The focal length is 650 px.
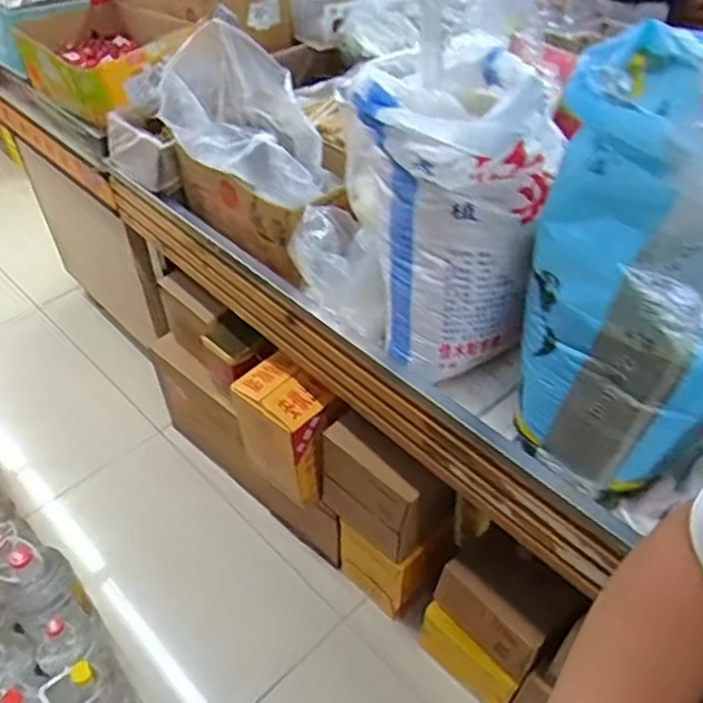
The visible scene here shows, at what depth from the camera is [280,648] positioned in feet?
6.34

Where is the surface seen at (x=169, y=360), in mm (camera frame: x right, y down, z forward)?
(-474, 24, 1695)

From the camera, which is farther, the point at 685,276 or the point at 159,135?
the point at 159,135

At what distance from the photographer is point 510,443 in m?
0.92

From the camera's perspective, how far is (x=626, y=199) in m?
0.72

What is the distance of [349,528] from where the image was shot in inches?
58.30

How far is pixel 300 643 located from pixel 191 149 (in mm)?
1305

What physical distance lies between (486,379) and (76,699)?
99.5cm

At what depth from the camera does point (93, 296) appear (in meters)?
2.29

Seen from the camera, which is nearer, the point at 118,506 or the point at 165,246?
the point at 165,246

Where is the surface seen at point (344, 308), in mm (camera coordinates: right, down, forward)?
(-12, -75, 1124)

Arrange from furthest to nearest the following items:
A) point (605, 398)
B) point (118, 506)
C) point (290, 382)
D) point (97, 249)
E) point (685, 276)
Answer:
point (118, 506), point (97, 249), point (290, 382), point (605, 398), point (685, 276)

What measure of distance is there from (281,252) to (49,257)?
173.1 centimetres

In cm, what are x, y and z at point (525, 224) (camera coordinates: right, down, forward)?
(23.9, -17.4, 89.8)

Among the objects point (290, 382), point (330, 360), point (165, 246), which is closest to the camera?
point (330, 360)

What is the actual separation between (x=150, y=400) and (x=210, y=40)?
1.17m

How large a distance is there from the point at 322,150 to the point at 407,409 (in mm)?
529

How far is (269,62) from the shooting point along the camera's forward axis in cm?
129.0

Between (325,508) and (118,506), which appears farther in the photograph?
(118,506)

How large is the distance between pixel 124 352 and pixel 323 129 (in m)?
1.21

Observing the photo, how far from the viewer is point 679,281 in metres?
0.73

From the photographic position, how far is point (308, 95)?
1.51 m

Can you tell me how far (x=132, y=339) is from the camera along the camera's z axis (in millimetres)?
2187
